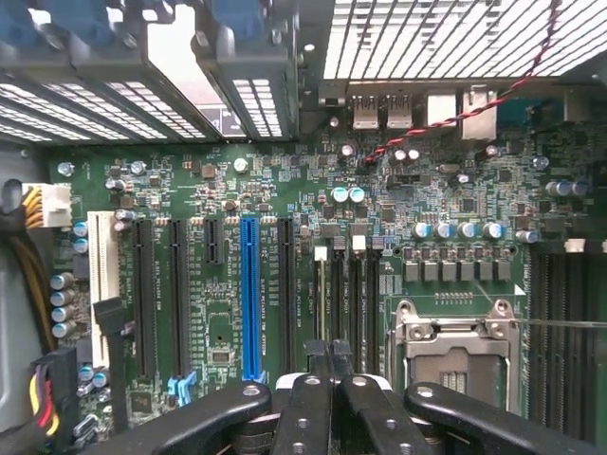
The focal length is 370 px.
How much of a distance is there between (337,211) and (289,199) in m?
0.028

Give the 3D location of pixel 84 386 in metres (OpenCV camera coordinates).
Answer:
(-0.123, 0.087, 0.208)

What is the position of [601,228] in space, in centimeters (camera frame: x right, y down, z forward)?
(17.0, -0.2, 21.0)

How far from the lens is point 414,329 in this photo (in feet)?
0.687

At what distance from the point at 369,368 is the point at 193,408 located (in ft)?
0.474

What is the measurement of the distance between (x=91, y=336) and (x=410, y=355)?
7.24 inches

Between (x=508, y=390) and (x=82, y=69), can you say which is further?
(x=508, y=390)

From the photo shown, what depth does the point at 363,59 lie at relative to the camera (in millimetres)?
152

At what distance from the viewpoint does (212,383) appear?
0.218 meters

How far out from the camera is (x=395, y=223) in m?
0.214

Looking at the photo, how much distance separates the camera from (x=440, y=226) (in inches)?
8.11

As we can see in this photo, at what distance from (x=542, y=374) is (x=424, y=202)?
0.400 ft

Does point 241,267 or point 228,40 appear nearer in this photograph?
point 228,40

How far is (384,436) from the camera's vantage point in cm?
7.7

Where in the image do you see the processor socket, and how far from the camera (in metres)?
(455, 350), 0.213 metres

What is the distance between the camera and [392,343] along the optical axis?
7.89 inches

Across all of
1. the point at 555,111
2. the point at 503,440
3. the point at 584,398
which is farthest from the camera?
the point at 584,398

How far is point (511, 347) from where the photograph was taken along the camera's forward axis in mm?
214
